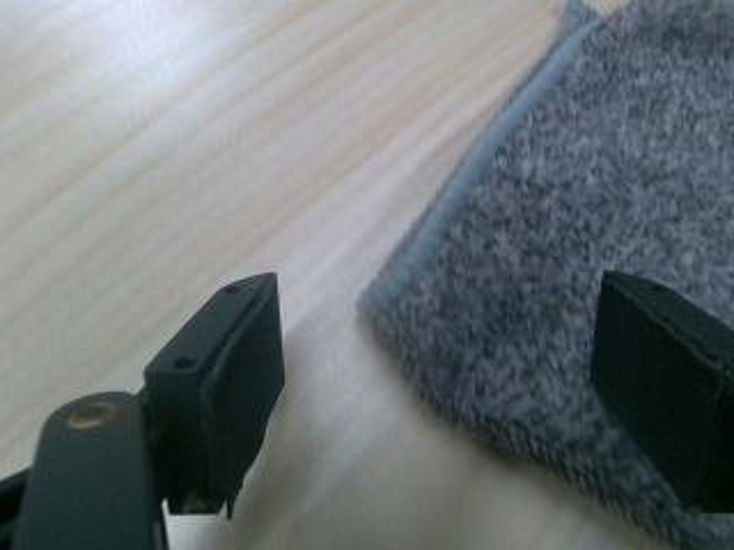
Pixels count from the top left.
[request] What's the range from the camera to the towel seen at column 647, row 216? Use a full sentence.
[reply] The towel seen at column 647, row 216 is at a depth of 116 millimeters.
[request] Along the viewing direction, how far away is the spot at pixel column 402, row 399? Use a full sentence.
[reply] The spot at pixel column 402, row 399 appears at a camera distance of 114 millimeters.
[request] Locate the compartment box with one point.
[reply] The camera can't see the compartment box from here.
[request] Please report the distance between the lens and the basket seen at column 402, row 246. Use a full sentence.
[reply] I don't see the basket anywhere in the frame.
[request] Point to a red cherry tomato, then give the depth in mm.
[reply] I can't find the red cherry tomato in this picture.
